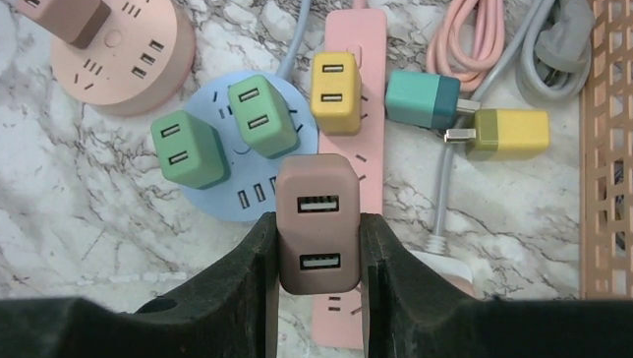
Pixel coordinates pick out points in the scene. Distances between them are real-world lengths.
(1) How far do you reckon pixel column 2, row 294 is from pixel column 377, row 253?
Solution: around 37 cm
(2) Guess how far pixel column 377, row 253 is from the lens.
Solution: around 10 cm
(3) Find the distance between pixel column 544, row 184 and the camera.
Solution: around 28 cm
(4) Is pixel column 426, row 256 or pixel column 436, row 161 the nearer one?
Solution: pixel column 426, row 256
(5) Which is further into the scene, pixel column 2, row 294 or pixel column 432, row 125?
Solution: pixel column 2, row 294
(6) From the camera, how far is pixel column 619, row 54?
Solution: around 24 cm
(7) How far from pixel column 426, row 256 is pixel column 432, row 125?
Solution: around 9 cm
